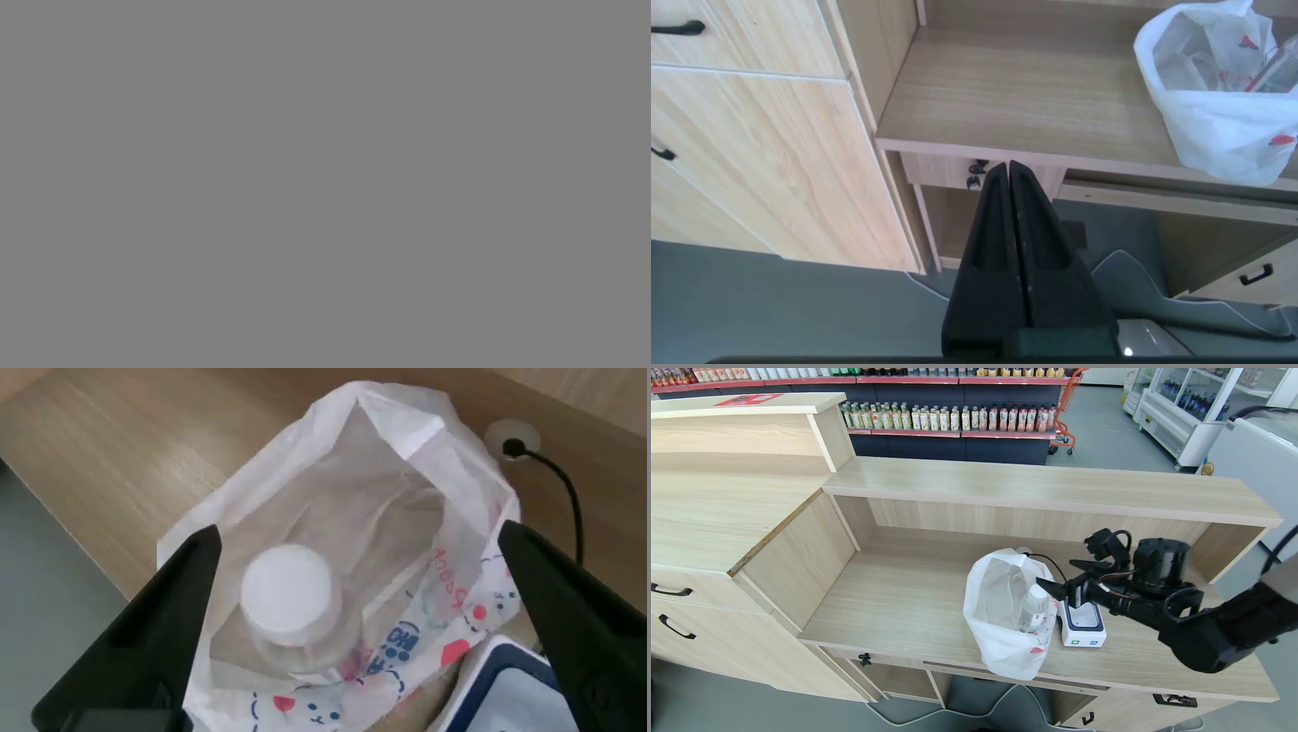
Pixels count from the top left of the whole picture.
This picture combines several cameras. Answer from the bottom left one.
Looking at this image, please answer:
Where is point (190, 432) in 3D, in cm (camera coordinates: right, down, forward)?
(-15.5, -13.9, 42.1)

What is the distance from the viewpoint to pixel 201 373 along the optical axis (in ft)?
1.547

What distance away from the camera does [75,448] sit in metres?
0.428

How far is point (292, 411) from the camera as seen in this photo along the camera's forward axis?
0.424m

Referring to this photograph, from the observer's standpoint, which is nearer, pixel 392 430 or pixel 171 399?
pixel 392 430

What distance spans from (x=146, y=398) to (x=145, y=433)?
6.1 cm

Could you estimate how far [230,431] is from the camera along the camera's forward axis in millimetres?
417

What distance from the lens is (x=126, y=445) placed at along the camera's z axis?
1.382 ft

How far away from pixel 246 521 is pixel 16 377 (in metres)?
0.435

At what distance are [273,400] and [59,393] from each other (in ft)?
0.959

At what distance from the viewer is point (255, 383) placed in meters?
0.454

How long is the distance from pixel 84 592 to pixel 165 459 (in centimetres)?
91.0

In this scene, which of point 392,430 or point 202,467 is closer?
point 392,430

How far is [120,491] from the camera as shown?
1.278 feet

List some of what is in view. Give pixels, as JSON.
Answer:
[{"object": "cap", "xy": [291, 605]}]

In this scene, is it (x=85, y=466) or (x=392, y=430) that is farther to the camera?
(x=85, y=466)

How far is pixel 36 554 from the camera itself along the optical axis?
3.791 ft

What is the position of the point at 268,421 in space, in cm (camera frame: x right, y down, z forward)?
(-6.4, -14.9, 41.9)
